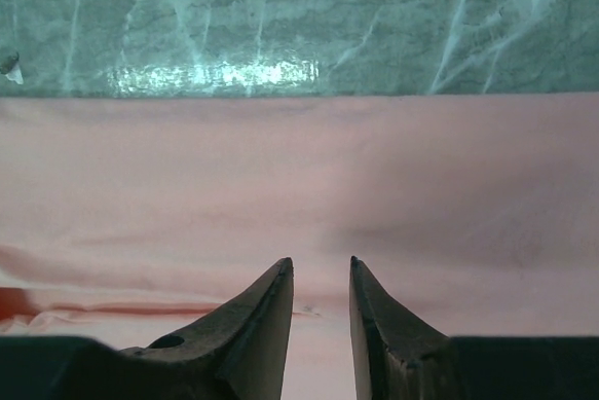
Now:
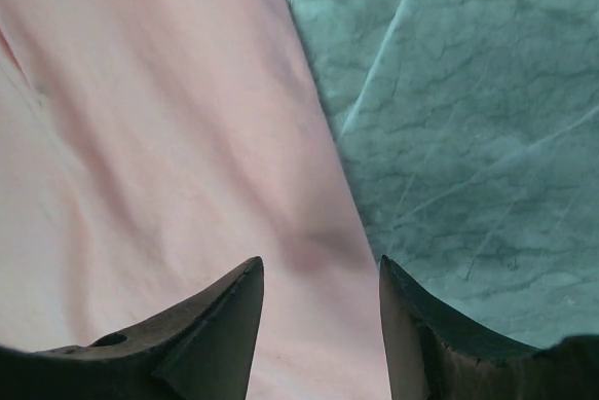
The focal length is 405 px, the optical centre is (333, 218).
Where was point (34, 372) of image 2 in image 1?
on the gripper
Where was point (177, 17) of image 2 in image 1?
hidden
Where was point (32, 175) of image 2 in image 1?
hidden
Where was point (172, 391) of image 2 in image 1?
on the gripper
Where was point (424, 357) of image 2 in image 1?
on the gripper
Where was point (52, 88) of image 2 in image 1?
hidden
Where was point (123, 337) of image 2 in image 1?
on the gripper
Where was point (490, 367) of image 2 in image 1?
on the gripper
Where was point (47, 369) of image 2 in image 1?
on the gripper
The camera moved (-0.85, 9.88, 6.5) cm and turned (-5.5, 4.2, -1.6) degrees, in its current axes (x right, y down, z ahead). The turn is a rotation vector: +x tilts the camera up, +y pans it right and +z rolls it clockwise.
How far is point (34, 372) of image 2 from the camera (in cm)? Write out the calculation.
Match in image 1: it moves with the camera, so can't triangulate
Depth by eye: about 4.2 cm
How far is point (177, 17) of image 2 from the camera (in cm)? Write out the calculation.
Match in image 1: hidden, so can't triangulate
Depth by eye: about 14.7 cm
